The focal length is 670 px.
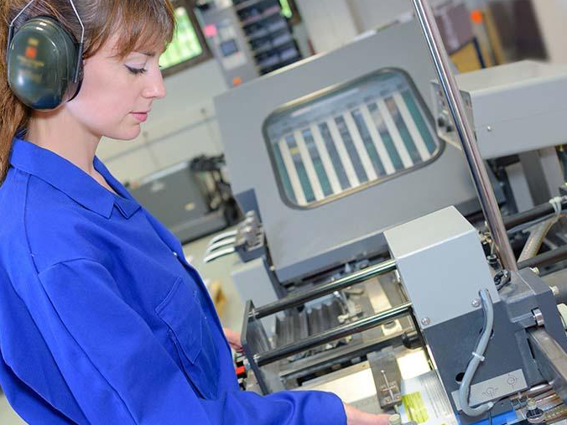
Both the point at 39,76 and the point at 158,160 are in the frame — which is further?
the point at 158,160

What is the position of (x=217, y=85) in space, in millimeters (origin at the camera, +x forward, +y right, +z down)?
(7712, -762, -1462)

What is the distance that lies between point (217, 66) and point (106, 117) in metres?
6.94

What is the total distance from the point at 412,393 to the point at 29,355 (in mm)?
661

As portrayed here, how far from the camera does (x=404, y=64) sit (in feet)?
6.91

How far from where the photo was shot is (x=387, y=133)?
2112mm

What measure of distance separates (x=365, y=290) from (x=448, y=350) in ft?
2.68

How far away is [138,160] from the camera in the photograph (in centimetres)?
747

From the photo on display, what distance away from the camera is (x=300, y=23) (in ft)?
25.2

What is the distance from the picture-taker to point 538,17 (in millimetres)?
4069

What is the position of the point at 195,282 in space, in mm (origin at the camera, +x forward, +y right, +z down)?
(1135, -151, 120)

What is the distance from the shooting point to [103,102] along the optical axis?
3.07 ft

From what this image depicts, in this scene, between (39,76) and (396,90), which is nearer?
(39,76)

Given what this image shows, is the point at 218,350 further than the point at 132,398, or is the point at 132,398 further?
the point at 218,350

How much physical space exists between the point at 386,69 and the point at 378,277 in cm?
72

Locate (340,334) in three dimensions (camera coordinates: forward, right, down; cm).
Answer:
(122, 10, 22)

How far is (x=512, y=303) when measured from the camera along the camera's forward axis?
0.88m

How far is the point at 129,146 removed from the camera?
7.45 metres

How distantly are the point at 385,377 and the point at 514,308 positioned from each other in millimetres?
386

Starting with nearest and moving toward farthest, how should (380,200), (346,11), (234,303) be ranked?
1. (380,200)
2. (234,303)
3. (346,11)

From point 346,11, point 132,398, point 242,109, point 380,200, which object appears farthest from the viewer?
point 346,11

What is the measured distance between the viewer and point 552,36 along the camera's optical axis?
3679 millimetres

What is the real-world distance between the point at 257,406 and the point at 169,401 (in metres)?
0.13
